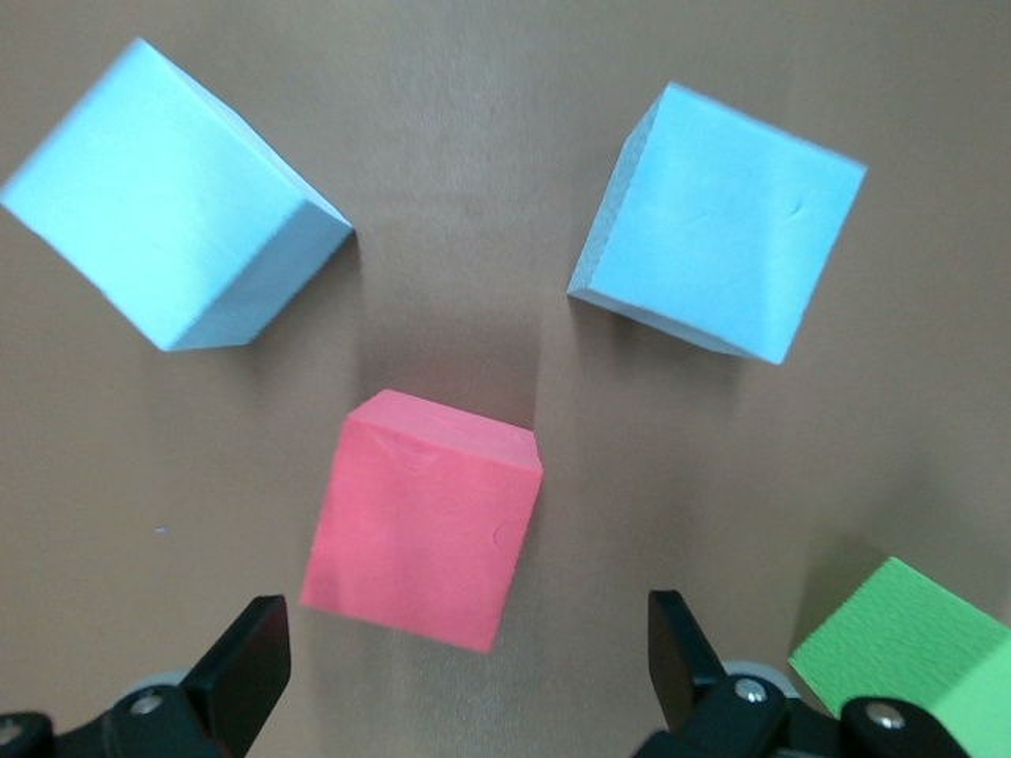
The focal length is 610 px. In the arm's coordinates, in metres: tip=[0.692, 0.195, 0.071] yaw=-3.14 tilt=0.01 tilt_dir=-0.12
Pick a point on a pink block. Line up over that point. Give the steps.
Pink block: at (424, 537)
Spot straight below the gripper: (472, 576)
Error right in the picture ~ -0.014 m
Error up in the picture ~ 0.013 m
Picture right, in the arm's axes = (cos(yaw), sin(yaw)) = (cos(-3.14), sin(-3.14)) = (-1.000, -0.002)
Picture up, in the arm's axes = (-sin(yaw), cos(yaw)) = (0.002, -1.000)
Move = error right * picture right + error up * picture up = -0.014 * (-1.000, -0.002) + 0.013 * (0.002, -1.000) = (0.014, -0.013) m
Goal = tip + move = (0.692, 0.195) + (0.014, -0.013) = (0.706, 0.182) m
Distance to move = sqrt(0.014**2 + (-0.013)**2) = 0.019 m
Lined up already (within 0.02 m)? 0.019 < 0.02, so yes
